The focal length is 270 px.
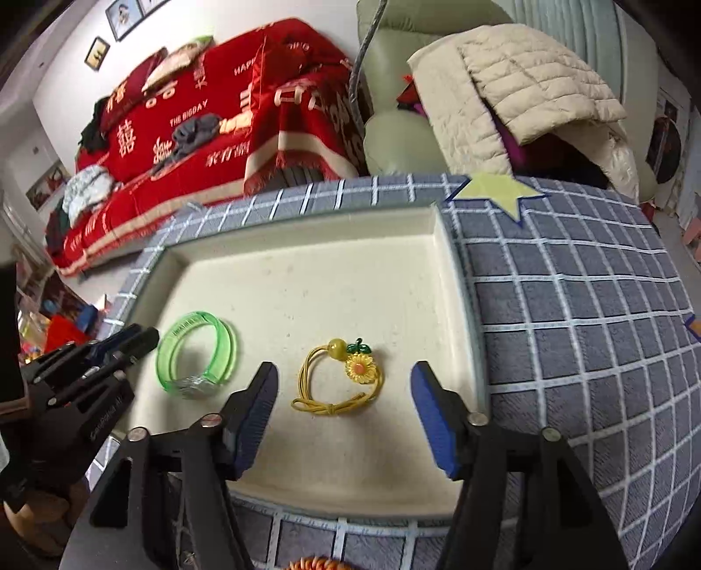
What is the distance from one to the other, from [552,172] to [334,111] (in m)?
0.64

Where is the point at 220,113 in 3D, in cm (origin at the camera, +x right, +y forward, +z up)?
(-64.0, 105.4, 96.9)

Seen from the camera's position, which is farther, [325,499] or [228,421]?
[325,499]

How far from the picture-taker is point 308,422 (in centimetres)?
15.2

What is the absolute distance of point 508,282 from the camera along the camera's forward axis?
0.18m

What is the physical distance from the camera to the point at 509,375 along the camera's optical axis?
141mm

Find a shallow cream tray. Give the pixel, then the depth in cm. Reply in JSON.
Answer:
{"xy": [307, 227], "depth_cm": 22.9}

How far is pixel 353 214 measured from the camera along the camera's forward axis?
0.21 meters

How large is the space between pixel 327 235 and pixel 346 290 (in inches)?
2.34

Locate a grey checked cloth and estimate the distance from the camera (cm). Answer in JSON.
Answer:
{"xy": [569, 307], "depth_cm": 15.3}

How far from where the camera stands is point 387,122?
53.8 cm

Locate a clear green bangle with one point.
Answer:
(197, 359)

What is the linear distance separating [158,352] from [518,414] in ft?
0.90

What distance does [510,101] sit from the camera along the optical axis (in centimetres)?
30.2

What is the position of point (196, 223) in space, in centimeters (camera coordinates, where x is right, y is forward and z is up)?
(-20.7, 33.2, 10.7)

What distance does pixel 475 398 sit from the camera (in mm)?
115

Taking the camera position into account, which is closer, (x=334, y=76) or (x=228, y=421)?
(x=228, y=421)

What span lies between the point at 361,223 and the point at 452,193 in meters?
0.11

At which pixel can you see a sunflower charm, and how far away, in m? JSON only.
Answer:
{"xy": [346, 381], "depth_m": 0.164}

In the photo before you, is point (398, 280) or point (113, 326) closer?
point (398, 280)

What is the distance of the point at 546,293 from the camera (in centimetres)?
16.6
